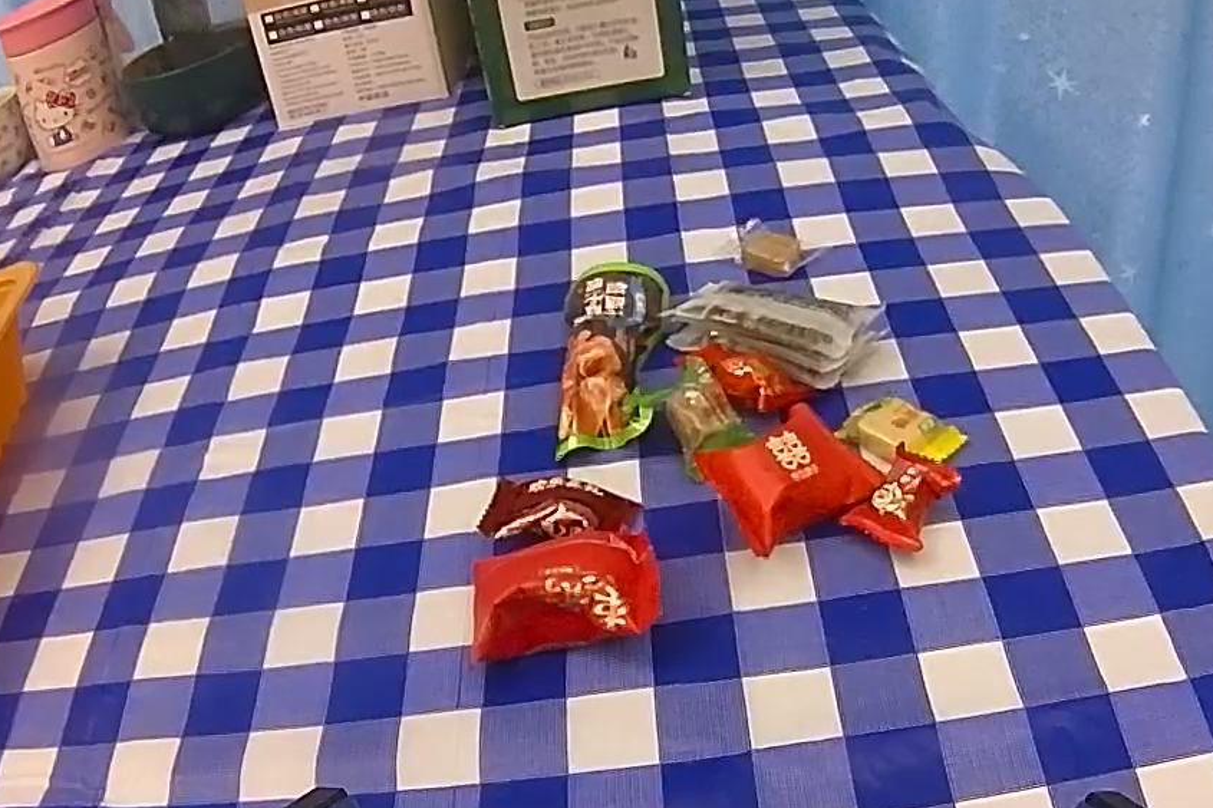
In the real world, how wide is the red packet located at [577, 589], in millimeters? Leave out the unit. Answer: 35
